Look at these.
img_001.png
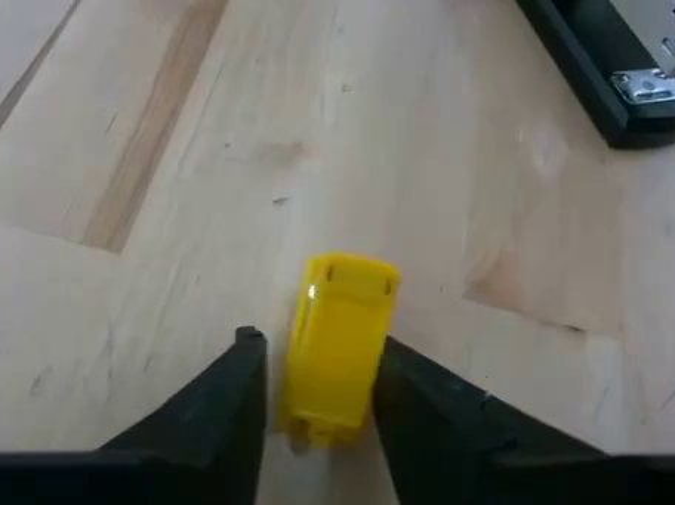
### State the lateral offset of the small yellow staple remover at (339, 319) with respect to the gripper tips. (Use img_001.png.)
3 mm right.

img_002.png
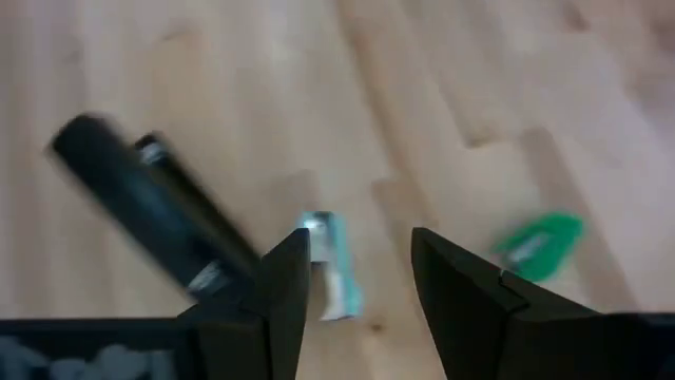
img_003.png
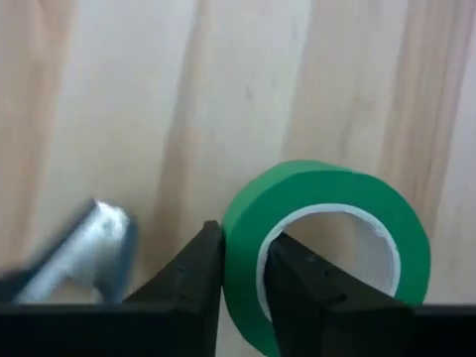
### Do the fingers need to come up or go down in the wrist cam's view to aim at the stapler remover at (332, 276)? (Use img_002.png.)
Down.

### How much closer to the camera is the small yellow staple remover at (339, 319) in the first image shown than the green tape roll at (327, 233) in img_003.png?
54 mm.

